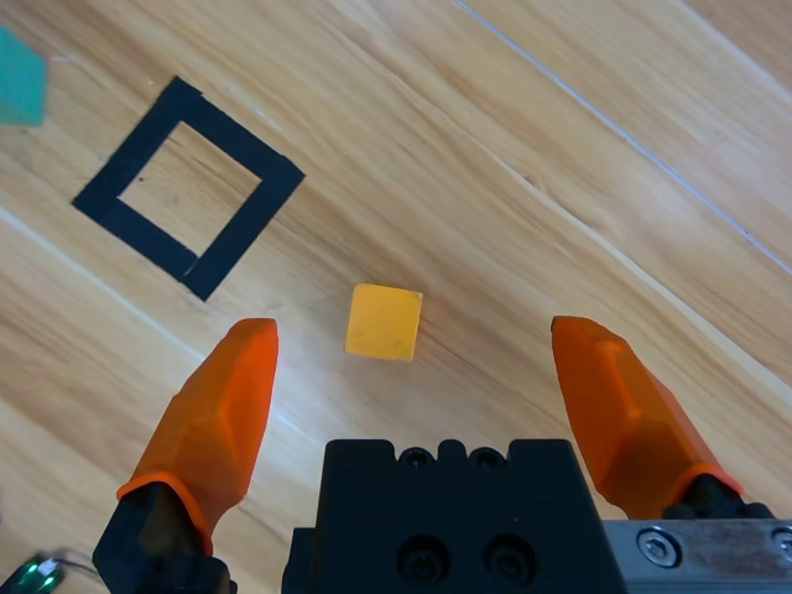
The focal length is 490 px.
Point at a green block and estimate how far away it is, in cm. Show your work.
Position in the image: (22, 68)
Opposite edges: (23, 42), (23, 124)
Span in pixels = 124 - 42 = 82 px
Real span: about 4.5 cm
Depth = focal length * real span / span in pixels = 490 * 4.5 / 82 = 26.9 cm
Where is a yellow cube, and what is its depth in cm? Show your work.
Position in the image: (386, 312)
Opposite edges: (377, 358), (389, 287)
Span in pixels = sqrt((389 - 377)^2 + (358 - 287)^2) = 72 px
Real span: about 4.3 cm
Depth = focal length * real span / span in pixels = 490 * 4.3 / 72 = 29.3 cm
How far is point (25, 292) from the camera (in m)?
0.292
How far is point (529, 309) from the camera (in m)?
0.319
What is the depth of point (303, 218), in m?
0.308
